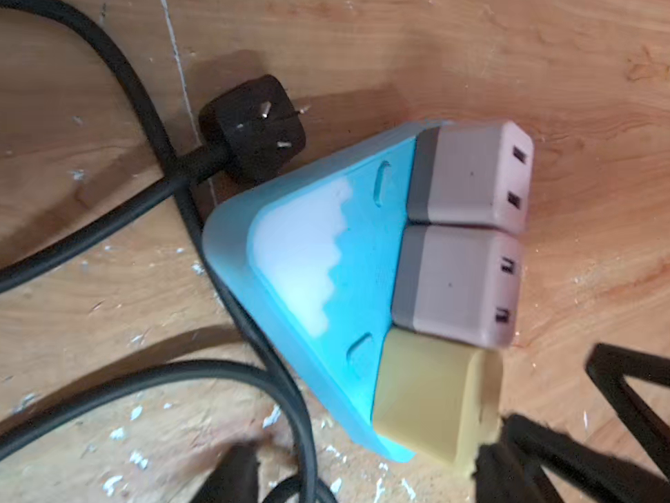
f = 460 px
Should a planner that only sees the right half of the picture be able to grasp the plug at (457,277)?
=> yes
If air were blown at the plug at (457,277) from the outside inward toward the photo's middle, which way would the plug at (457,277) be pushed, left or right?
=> left
